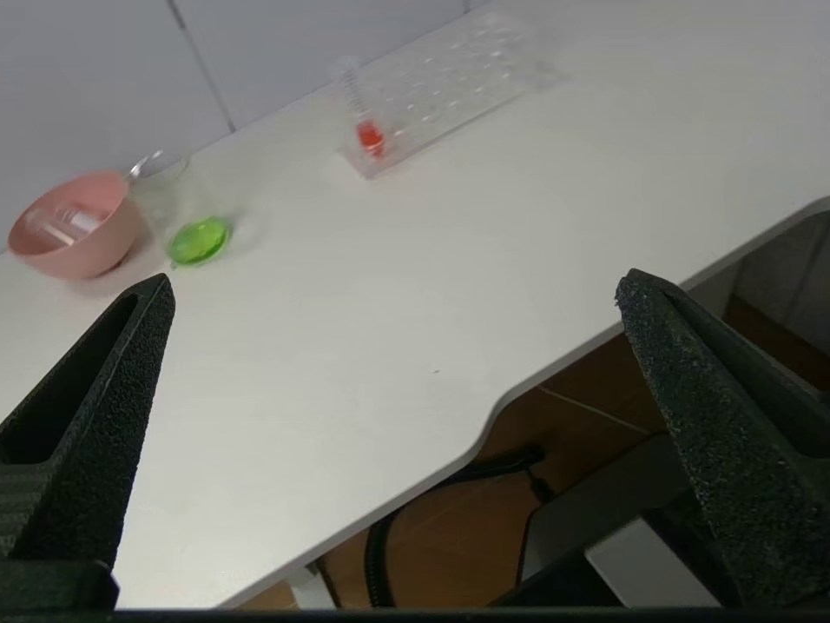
[request] To pick up the pink bowl, how wide is it across (centimetres)? Just the number.
[reply] 13.5
[request] What's the depth to the pink bowl (centimetres)? Just the number.
[reply] 60.5
